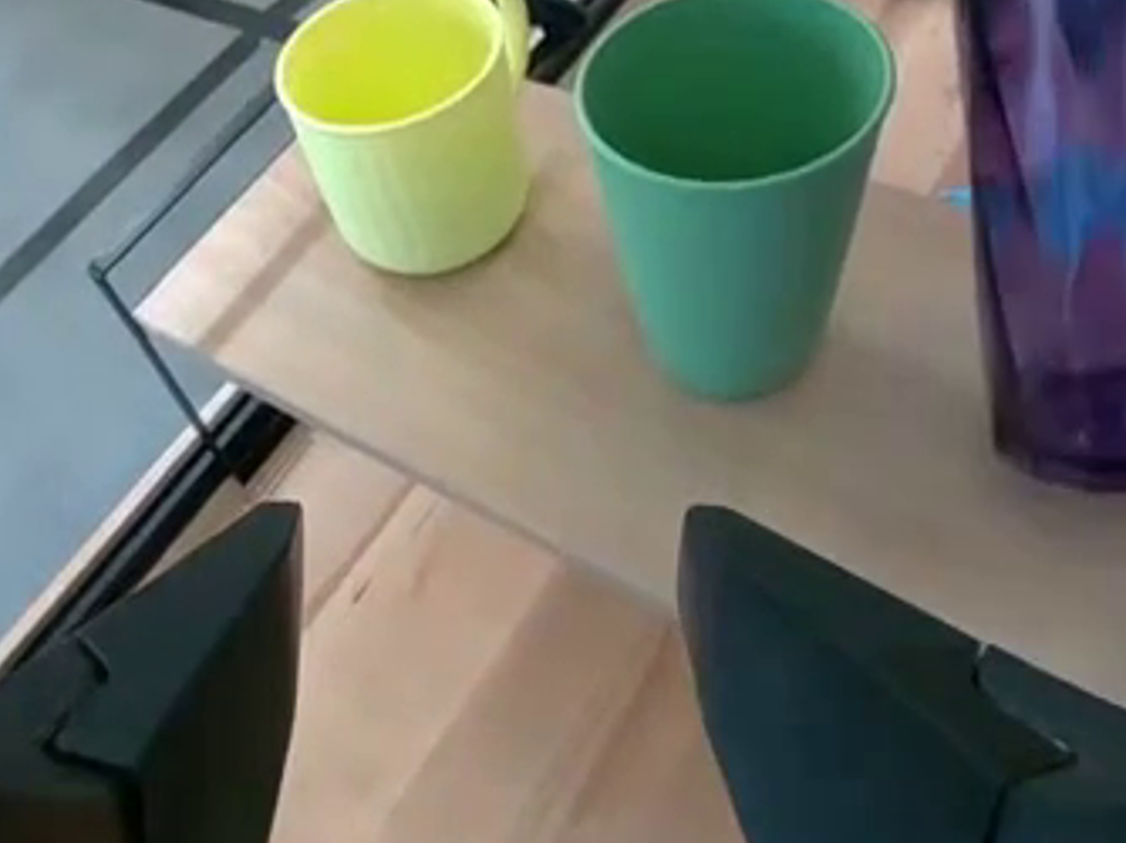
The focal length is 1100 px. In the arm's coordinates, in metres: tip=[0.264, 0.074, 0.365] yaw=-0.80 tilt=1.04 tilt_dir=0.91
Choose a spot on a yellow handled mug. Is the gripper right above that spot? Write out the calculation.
Yellow handled mug: pixel (399, 69)
Spot straight below the gripper: below the picture
Gap right in the picture ≈ -0.056 m
Gap up in the picture ≈ 0.317 m
Picture right, in the arm's axes = (cos(yaw), sin(yaw)) = (cos(-0.80), sin(-0.80)) = (0.697, -0.717)
Picture up, in the arm's axes = (-sin(yaw), cos(yaw)) = (0.717, 0.697)
Move = gap right × picture right + gap up × picture up = -0.056 × (0.697, -0.717) + 0.317 × (0.717, 0.697) = (0.188, 0.261) m
Target = tip + move = (0.264, 0.074) + (0.188, 0.261) = (0.452, 0.335) m
Distance to move = √(0.188² + 0.261²) = 0.322 m
Lined up (within 0.02 m)? 0.322 ≥ 0.02, so no
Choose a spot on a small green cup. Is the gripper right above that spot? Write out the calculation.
Small green cup: pixel (736, 75)
Spot straight below the gripper: below the picture
Gap right in the picture ≈ 0.062 m
Gap up in the picture ≈ 0.233 m
Picture right, in the arm's axes = (cos(yaw), sin(yaw)) = (cos(-0.80), sin(-0.80)) = (0.697, -0.717)
Picture up, in the arm's axes = (-sin(yaw), cos(yaw)) = (0.717, 0.697)
Move = gap right × picture right + gap up × picture up = 0.062 × (0.697, -0.717) + 0.233 × (0.717, 0.697) = (0.210, 0.118) m
Target = tip + move = (0.264, 0.074) + (0.210, 0.118) = (0.474, 0.192) m
Distance to move = √(0.210² + 0.118²) = 0.241 m
Lined up (within 0.02 m)? 0.241 ≥ 0.02, so no
